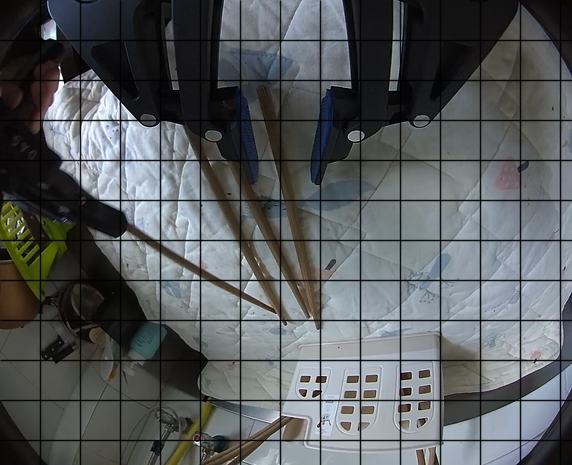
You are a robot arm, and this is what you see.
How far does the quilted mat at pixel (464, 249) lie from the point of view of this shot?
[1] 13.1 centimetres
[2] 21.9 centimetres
1
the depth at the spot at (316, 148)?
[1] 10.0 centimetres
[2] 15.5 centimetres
1
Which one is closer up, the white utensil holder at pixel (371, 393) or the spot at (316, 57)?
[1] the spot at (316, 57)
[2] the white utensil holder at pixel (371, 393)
1
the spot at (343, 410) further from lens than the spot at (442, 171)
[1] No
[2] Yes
2
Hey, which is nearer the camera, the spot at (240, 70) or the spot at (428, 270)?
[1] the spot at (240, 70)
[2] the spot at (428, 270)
1
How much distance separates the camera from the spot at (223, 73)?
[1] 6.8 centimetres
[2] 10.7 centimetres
2
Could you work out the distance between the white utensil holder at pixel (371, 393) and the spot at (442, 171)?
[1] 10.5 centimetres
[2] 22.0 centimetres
2
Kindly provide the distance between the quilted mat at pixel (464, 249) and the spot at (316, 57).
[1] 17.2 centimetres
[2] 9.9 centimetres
1
